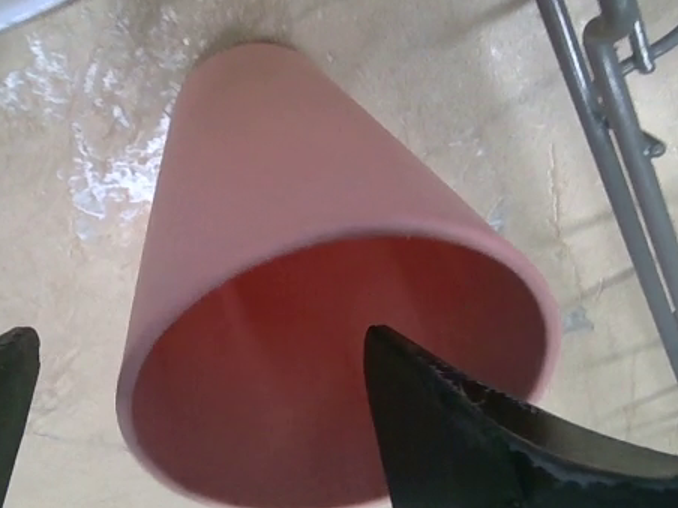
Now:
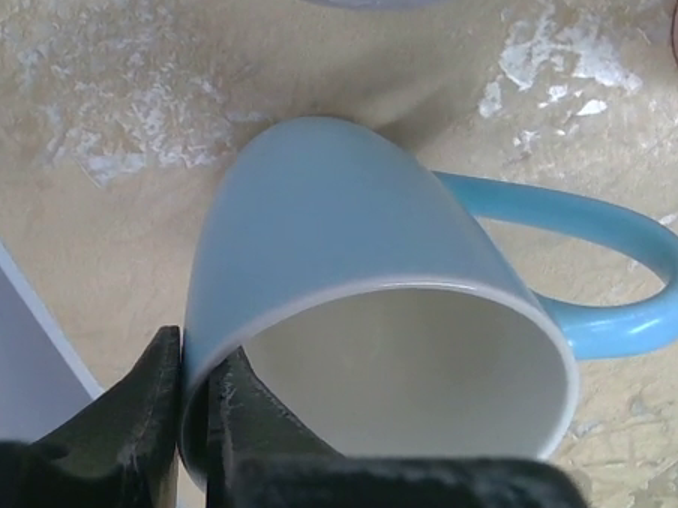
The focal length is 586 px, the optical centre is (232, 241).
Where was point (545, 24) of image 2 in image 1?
[91, 174]
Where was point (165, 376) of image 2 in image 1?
on the gripper
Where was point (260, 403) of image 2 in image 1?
on the gripper
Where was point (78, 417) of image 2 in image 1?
on the gripper
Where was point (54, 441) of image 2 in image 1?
on the gripper
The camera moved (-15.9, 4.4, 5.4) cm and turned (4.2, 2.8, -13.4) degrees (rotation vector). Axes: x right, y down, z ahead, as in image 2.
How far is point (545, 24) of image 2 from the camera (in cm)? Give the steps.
In image 1: (91, 174)
Lens distortion: small
Corrected for the turn = (91, 174) rotated by (-4.2, -2.8, 13.4) degrees = (76, 182)
Parallax in x = 76 - 545 = -469 px
Pixels from centre = 76 - 232 = -156 px
Depth = (focal length · move right - pixels from centre · move ahead) / parallax = (586 · (-15.9) - (-156) · 5.4) / (-469) = (-9317.4 - (-842.4)) / (-469) = -8475 / (-469) = 18.1 cm
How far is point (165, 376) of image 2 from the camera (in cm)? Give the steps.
In image 1: it moves with the camera, so can't triangulate
Depth ≈ 10.6 cm
